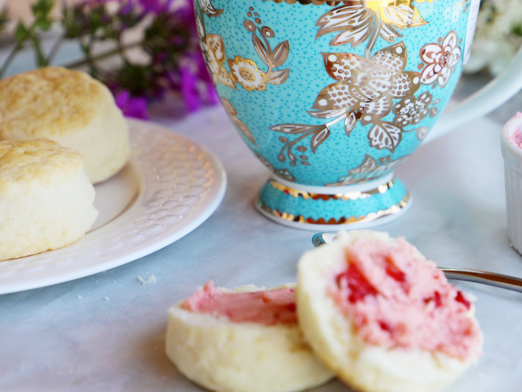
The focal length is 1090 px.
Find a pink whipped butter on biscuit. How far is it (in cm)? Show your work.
Pixel: (404, 300)
Edge pixels: (347, 267), (480, 346)
Size in pixels = √((480 - 347)² + (346 - 267)²) = 155 px
True size ≈ 4.3 cm
Distance from the camera = focal length × true size / size in pixels = 1090 × 4.3 / 155 = 30.2 cm
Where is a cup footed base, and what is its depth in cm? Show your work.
Pixel: (333, 204)
Edge pixels: (255, 204), (409, 203)
Size in pixels = √((409 - 255)² + (204 - 203)²) = 154 px
True size ≈ 5.6 cm
Distance from the camera = focal length × true size / size in pixels = 1090 × 5.6 / 154 = 39.6 cm
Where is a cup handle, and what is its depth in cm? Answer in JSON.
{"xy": [519, 62], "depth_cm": 40.6}
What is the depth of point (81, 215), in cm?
36.6
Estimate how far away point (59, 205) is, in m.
0.358
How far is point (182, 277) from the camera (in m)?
0.364
